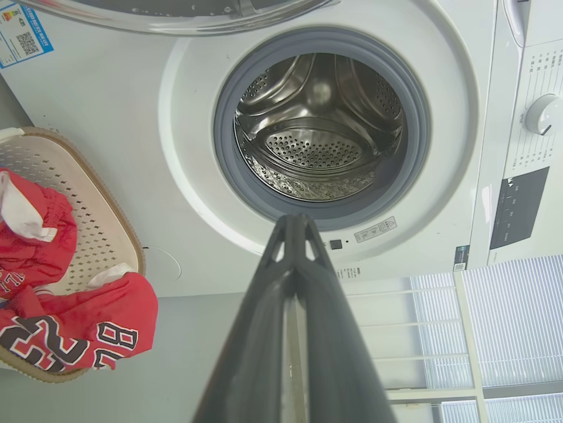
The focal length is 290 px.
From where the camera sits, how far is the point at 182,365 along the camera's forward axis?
32.78 inches

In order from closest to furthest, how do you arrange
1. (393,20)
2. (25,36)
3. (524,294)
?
(393,20), (25,36), (524,294)

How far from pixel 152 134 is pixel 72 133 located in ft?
0.47

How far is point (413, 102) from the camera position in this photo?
0.40m

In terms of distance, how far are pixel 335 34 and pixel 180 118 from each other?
0.27 meters

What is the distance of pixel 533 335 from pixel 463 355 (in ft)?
1.31

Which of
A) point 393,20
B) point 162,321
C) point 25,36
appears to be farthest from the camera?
point 162,321

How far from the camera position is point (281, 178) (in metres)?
0.53

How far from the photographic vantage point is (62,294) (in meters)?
0.50

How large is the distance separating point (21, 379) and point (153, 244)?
28.7 cm

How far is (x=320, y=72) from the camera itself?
0.42 m

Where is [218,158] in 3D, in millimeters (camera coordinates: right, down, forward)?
(-108, -90, 501)

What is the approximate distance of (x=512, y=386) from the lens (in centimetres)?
142.2

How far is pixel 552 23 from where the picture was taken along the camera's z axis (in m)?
0.31

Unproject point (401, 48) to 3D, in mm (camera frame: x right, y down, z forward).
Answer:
(160, -220, 363)

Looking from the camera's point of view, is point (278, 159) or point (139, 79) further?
point (278, 159)

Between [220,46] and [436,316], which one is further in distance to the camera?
[436,316]

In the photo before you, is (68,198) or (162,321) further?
(162,321)

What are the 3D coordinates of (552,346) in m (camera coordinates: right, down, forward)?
(1.471, 0.743, 1.395)

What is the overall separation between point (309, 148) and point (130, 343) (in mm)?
398

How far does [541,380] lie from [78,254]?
2111 millimetres

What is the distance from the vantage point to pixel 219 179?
524mm

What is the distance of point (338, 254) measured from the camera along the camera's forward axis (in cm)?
58.3
